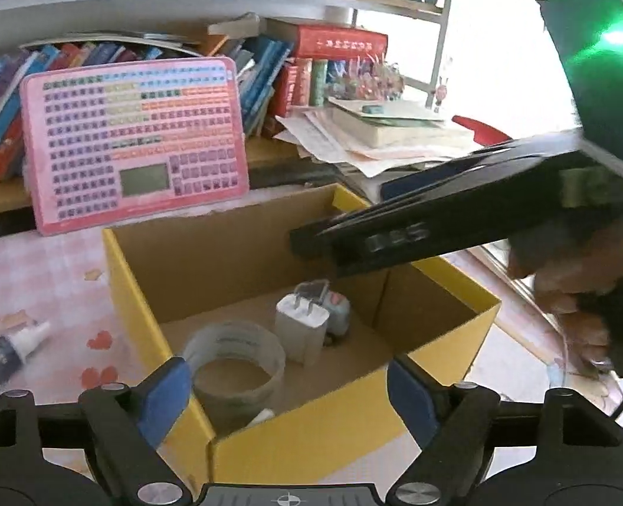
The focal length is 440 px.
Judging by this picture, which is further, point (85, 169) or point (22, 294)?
point (85, 169)

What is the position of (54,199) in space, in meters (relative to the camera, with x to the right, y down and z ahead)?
(-0.333, -0.071, 0.499)

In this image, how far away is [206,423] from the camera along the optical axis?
193 mm

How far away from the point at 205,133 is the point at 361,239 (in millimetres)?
512

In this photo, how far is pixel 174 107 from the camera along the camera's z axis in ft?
1.889

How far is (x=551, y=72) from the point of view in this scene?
152.3 centimetres

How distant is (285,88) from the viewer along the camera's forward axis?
725 mm

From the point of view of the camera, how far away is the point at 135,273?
360mm

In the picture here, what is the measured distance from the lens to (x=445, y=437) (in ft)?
0.250

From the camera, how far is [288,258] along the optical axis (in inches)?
17.95

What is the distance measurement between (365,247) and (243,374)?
0.820 ft

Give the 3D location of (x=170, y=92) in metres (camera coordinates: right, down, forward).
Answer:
(-0.197, -0.227, 0.569)

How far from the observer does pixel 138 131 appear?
1.813 ft

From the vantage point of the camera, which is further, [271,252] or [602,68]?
[271,252]

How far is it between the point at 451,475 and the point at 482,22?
1.479 meters

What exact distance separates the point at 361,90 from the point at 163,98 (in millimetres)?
384

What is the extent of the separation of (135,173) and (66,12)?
337 mm

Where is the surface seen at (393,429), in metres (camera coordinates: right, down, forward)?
(0.064, 0.134, 0.314)

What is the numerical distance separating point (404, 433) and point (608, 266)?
0.249 metres

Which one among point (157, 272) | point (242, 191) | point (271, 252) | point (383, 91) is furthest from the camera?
point (383, 91)

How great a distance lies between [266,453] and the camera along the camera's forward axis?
0.218m

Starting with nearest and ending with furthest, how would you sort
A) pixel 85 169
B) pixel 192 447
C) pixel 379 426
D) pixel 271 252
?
pixel 192 447 < pixel 379 426 < pixel 271 252 < pixel 85 169

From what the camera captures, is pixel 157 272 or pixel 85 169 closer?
pixel 157 272
